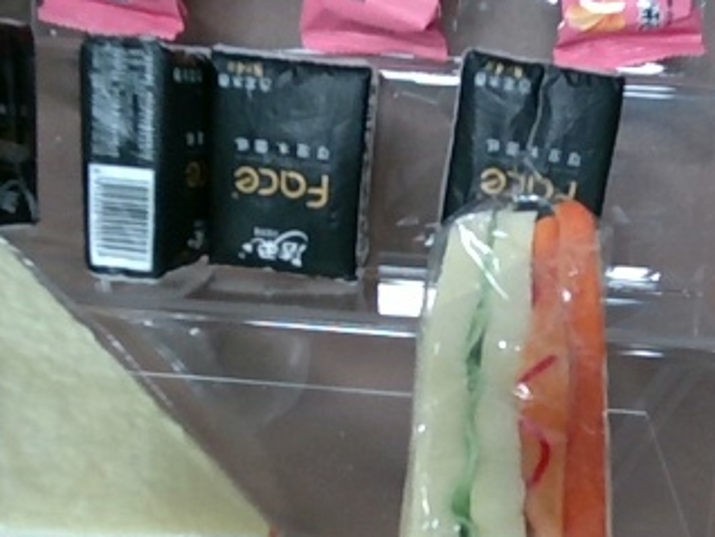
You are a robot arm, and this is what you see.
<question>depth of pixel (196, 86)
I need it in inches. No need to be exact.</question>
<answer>It's about 11 inches away.</answer>
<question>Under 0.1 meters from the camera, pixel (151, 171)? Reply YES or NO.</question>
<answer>NO</answer>
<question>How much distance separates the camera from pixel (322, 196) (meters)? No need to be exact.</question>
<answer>About 0.30 meters from the camera.</answer>
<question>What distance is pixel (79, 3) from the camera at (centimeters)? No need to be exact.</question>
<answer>That's 37 centimeters.</answer>
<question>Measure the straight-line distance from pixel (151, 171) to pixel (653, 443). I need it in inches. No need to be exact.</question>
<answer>Somewhere around 11 inches.</answer>
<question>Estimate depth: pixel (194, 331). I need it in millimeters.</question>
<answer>It's roughly 439 millimeters from the lens.</answer>
